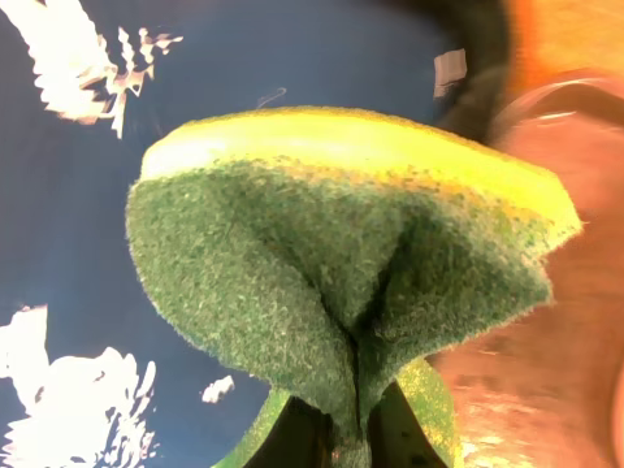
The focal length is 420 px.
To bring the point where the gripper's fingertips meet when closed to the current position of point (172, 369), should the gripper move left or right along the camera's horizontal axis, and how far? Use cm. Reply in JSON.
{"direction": "left", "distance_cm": 6.1}

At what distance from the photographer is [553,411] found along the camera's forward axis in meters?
0.195

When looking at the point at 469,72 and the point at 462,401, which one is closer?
the point at 469,72

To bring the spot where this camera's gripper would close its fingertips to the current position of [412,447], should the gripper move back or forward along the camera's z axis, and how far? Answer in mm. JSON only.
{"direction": "back", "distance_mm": 36}

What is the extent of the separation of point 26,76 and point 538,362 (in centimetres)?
22.8

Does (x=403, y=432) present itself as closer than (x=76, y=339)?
Yes

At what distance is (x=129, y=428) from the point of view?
0.562 ft

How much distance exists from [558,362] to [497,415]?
1.51 inches

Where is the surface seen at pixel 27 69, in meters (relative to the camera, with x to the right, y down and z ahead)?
(-0.088, -0.052, 0.140)

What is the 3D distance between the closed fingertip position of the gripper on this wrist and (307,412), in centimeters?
2.6

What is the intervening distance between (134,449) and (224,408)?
38 mm

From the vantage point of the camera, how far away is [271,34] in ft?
0.469

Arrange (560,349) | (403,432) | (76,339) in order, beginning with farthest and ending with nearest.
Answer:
(560,349) > (76,339) > (403,432)

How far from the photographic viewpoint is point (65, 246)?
153 mm

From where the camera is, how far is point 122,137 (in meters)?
0.146

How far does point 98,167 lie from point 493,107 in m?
0.144

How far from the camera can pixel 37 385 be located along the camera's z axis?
0.164 m

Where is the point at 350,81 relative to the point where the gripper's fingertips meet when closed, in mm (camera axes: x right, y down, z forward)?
(6, -88, 54)

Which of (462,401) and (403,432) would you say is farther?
(462,401)

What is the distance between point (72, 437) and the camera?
0.557 ft

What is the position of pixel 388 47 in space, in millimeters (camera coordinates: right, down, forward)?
(27, -66, 148)

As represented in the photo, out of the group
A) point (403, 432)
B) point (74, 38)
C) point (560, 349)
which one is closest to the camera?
point (403, 432)

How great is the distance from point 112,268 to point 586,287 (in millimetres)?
197

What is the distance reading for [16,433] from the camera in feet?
0.548

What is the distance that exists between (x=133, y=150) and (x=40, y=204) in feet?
0.117

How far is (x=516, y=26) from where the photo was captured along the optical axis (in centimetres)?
15.1

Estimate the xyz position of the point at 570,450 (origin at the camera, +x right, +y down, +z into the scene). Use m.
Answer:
(0.131, 0.110, 0.201)
